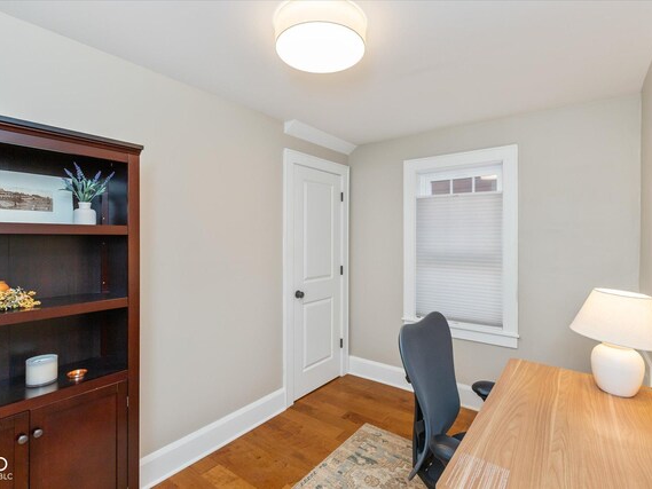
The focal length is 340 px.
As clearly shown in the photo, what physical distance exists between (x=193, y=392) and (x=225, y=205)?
4.15ft

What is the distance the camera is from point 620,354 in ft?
5.03

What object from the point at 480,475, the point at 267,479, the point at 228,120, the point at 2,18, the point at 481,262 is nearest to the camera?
the point at 480,475

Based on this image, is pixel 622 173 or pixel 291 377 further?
pixel 291 377

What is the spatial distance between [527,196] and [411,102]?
1171mm

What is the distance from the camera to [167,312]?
2062 millimetres

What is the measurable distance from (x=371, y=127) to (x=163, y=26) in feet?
5.94

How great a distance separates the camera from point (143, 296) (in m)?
1.95

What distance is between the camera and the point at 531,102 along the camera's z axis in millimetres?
2420

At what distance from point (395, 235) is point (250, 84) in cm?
188

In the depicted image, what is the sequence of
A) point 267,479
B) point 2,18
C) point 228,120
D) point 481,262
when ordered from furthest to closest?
1. point 481,262
2. point 228,120
3. point 267,479
4. point 2,18

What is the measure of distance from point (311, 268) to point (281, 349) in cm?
76

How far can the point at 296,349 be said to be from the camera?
298 centimetres

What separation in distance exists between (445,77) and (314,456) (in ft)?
8.34

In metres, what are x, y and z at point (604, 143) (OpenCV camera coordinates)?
(1.94, -0.70, 2.34)

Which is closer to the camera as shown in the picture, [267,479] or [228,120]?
[267,479]

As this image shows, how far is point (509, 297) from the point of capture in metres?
2.69

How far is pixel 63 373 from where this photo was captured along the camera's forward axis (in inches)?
60.3

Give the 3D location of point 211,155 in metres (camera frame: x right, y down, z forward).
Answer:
(-0.78, -0.61, 2.30)

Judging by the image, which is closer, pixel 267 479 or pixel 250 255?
pixel 267 479

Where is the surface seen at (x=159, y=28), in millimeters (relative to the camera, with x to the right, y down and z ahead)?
(-776, -1012, 1576)

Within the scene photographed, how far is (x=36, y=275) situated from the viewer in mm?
1553

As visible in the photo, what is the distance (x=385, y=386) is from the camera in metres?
3.29
